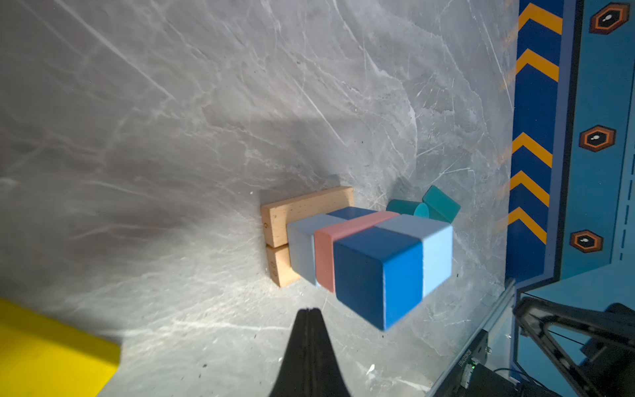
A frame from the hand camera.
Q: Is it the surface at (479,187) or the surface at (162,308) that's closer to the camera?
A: The surface at (162,308).
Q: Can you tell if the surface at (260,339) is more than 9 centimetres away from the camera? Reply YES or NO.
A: YES.
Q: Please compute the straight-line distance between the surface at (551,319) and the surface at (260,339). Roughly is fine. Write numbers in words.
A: Twenty centimetres.
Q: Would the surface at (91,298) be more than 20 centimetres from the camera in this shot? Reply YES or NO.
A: NO.
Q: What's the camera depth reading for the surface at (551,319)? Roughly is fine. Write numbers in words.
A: Fifteen centimetres.
